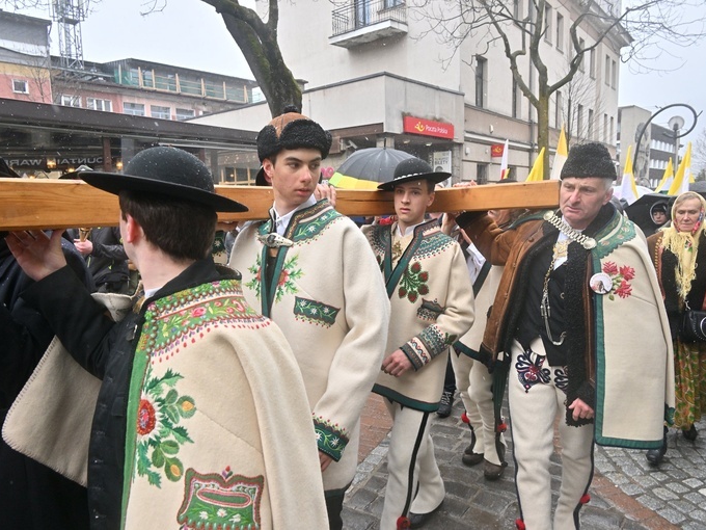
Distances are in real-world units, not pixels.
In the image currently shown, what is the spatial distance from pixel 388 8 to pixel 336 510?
68.6ft

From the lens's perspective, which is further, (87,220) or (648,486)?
(648,486)

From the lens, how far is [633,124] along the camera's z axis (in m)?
39.5

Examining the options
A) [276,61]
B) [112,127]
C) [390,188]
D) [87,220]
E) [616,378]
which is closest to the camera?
[87,220]

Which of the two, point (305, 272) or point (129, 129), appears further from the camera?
point (129, 129)

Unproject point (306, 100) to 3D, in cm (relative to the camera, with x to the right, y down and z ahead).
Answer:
(-174, -621, 1883)

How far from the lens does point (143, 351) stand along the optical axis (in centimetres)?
133

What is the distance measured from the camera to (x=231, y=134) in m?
13.1

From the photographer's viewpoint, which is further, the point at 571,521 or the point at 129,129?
the point at 129,129

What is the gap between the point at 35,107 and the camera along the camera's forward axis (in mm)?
9188

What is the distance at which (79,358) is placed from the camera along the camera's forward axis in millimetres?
1653

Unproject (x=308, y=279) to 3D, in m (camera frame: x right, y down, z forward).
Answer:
(-0.19, 0.06, 2.12)

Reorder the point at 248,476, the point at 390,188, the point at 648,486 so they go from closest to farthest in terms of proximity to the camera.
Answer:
the point at 248,476 → the point at 390,188 → the point at 648,486

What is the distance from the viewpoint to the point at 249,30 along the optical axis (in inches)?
281

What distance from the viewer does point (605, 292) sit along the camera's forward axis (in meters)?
2.53

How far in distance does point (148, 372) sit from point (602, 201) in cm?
235

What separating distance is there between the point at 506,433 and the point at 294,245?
10.4ft

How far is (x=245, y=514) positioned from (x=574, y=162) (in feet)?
7.35

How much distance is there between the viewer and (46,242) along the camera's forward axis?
171 centimetres

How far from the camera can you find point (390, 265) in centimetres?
301

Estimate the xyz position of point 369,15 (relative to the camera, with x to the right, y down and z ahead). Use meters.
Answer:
(0.69, -10.60, 21.15)

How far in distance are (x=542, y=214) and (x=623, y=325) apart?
31.0 inches

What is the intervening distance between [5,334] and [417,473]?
2245mm
